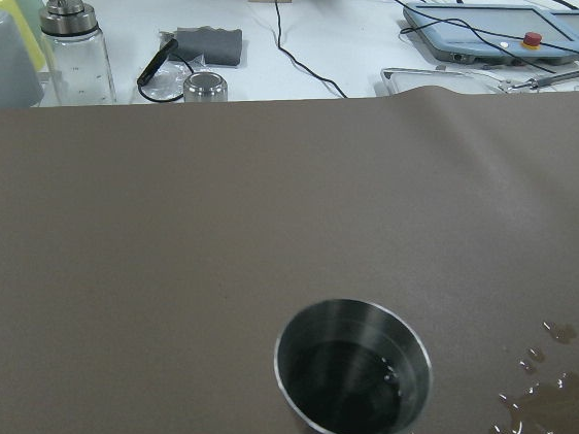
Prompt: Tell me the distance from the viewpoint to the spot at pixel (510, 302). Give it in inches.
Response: 12.4 in

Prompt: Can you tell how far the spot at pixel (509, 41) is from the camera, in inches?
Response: 33.8 in

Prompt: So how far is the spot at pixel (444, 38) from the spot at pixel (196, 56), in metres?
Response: 0.436 m

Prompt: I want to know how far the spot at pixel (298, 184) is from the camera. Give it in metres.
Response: 0.391 m

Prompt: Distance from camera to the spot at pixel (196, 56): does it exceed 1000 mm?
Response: No

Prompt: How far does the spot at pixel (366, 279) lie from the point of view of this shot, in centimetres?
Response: 32.0 cm

